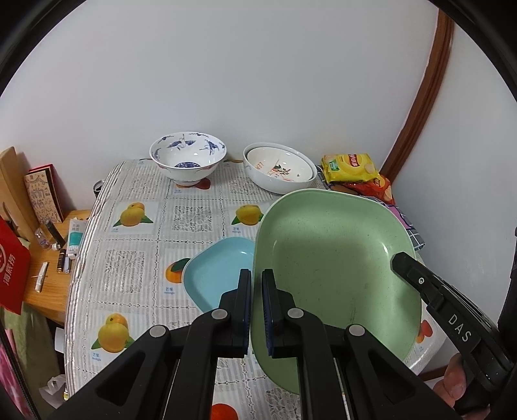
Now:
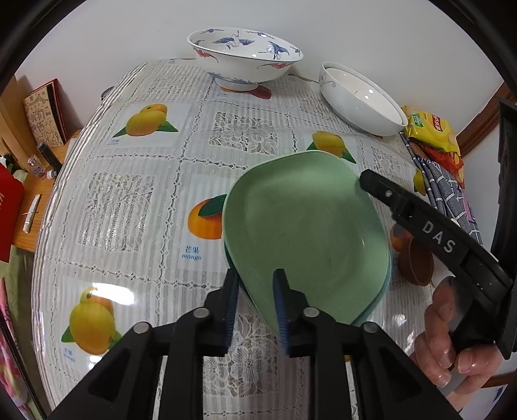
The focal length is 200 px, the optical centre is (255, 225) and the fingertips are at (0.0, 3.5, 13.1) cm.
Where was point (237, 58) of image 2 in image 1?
[181, 169]
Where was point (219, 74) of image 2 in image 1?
[173, 178]
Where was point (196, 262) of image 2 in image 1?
[172, 295]
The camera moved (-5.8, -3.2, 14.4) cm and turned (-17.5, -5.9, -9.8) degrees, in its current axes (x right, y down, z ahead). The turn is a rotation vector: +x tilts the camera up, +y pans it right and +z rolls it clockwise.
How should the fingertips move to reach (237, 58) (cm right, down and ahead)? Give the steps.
Same point in image 1: (181, 169)
Lens distortion: too large to triangulate
Estimated depth ≈ 17.6 cm
Right of the camera ≈ -2.2 cm
Down from the camera ≈ -20.0 cm
Offset = (right, down, depth) - fingertips = (-2.2, -20.0, 17.6) - (0.0, 3.5, 13.1) = (-2.2, -23.5, 4.5) cm
Between the fingers? no
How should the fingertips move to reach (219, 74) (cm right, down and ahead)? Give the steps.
Same point in image 1: (173, 178)
Lens distortion: too large to triangulate
Estimated depth ≈ 21.1 cm
Right of the camera ≈ -4.9 cm
Down from the camera ≈ -20.6 cm
Offset = (right, down, depth) - fingertips = (-4.9, -20.6, 21.1) - (0.0, 3.5, 13.1) = (-4.9, -24.1, 8.0) cm
Between the fingers? no
